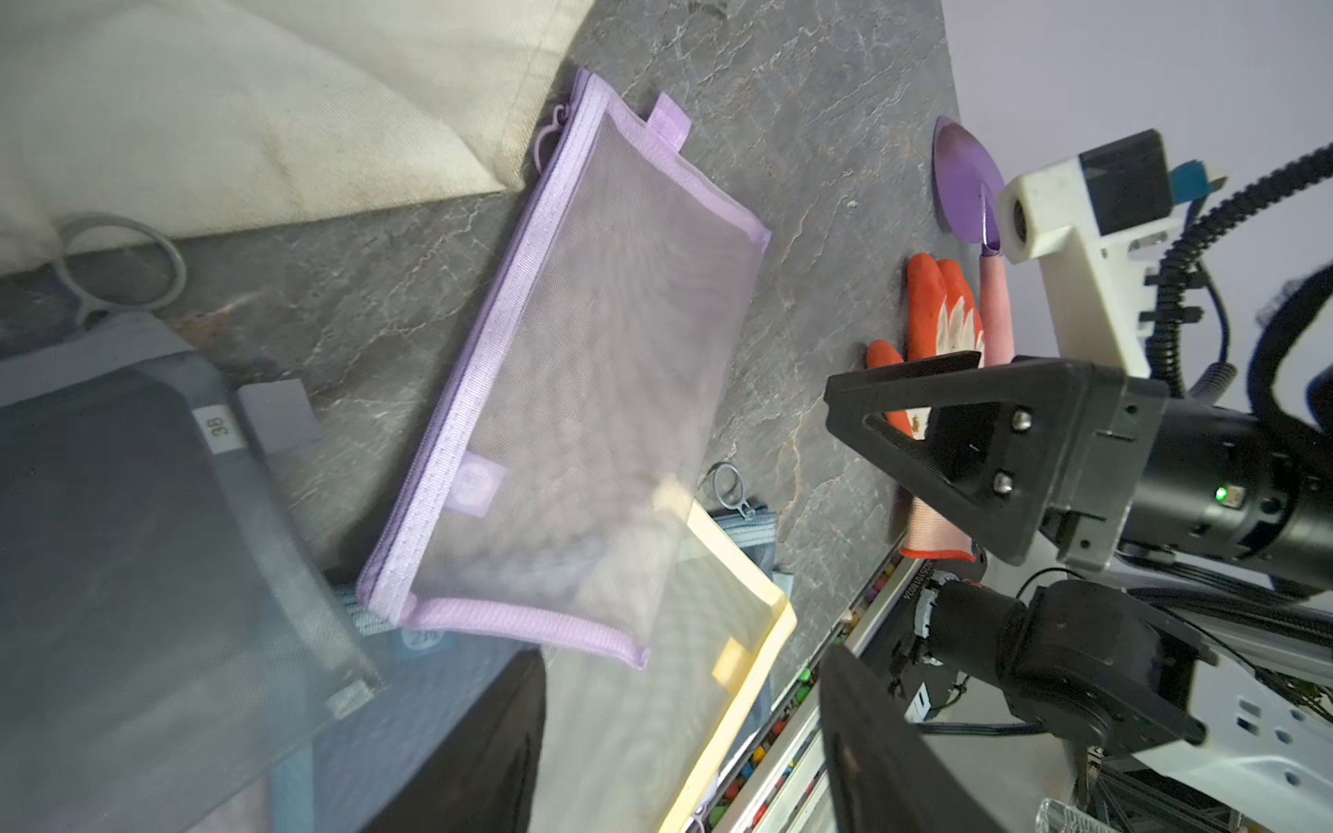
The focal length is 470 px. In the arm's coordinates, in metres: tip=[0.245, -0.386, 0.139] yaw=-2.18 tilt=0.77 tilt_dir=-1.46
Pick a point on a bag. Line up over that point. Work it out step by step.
Bag: pixel (530, 542)
Going straight down, the gripper lands at: (500, 546)
Gap right in the picture: about 0.012 m
Gap up in the picture: about 0.000 m
Picture right, in the arm's axes = (cos(yaw), sin(yaw)) = (cos(-2.18), sin(-2.18)) = (-0.572, -0.820)
Picture up, in the arm's axes = (-sin(yaw), cos(yaw)) = (0.820, -0.572)
Move = gap right * picture right + gap up * picture up = 0.012 * (-0.572, -0.820) + 0.000 * (0.820, -0.572) = (-0.007, -0.010) m
New position = tip + move = (0.245, -0.386) + (-0.007, -0.010) = (0.238, -0.396) m
Distance to move = sqrt((-0.007)^2 + (-0.010)^2) = 0.012 m
Already lined up (within 0.02 m)? 0.012 < 0.02, so yes
